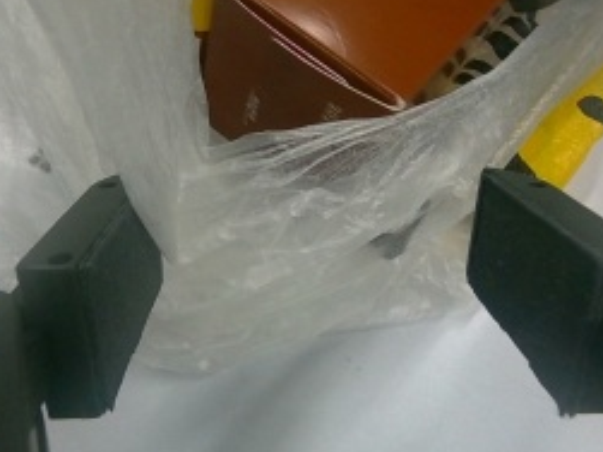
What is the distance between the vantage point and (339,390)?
127mm

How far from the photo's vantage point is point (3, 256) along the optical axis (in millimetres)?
117

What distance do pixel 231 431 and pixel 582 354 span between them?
0.077 metres

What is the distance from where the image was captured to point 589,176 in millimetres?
185

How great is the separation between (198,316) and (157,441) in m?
0.029

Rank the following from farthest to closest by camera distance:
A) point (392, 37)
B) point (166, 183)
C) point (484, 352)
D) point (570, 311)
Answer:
point (484, 352)
point (392, 37)
point (166, 183)
point (570, 311)

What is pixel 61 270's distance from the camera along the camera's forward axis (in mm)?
69

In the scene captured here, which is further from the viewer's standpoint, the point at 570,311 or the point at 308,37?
the point at 308,37

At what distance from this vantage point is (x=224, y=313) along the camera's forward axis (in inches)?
4.45

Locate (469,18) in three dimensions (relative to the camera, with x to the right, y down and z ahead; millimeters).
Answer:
(41, -51, 128)

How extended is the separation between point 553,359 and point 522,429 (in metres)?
0.071

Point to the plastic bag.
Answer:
[15,75]

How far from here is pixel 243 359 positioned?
0.406ft

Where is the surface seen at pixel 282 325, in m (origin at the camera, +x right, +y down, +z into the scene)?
(-0.005, 0.024, 0.128)

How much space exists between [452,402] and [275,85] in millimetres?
89

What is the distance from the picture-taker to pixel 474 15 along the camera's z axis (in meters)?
0.129

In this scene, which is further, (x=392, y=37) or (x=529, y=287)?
(x=392, y=37)

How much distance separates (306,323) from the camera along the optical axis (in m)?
0.131
